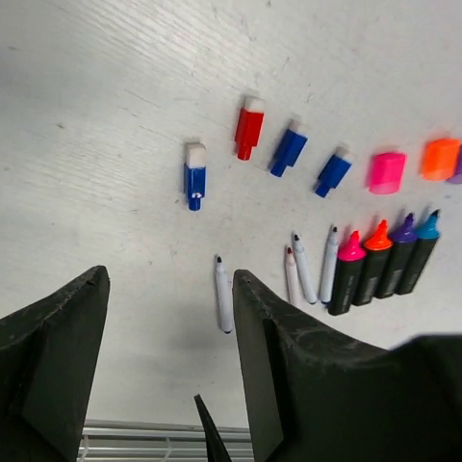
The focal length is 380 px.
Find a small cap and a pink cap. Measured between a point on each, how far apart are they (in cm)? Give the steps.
Small cap: pixel (441, 153), depth ≈ 31.2 cm
Pink cap: pixel (387, 166), depth ≈ 30.1 cm
Offset across the image ≈ 5.3 cm
Depth offset = 31.2 − 30.1 = 1.1 cm
Distance = √(offset across the image² + depth offset²) = √(5.3² + 1.1²) = 5.4 cm
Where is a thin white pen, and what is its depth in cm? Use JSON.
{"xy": [299, 250], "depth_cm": 33.0}
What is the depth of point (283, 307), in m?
0.10
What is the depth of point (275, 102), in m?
0.26
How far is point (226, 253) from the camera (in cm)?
31.7
